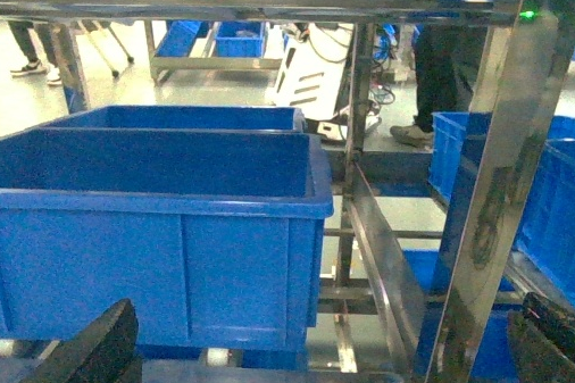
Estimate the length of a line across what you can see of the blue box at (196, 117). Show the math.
Actual size: about 46.1 cm
Endpoints: (72, 115), (304, 119)
Size in pixels = sqrt((304 - 72)^2 + (119 - 115)^2) = 232 px
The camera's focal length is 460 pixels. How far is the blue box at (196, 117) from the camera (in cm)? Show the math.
Distance from the camera = focal length * actual size / size in pixels = 460 * 46.1 / 232 = 91.4 cm
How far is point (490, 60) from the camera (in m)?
0.283
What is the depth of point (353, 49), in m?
0.975
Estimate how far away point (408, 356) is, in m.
0.512
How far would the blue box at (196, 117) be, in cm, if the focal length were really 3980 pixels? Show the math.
Distance from the camera = focal length * actual size / size in pixels = 3980 * 46.1 / 232 = 790.9 cm
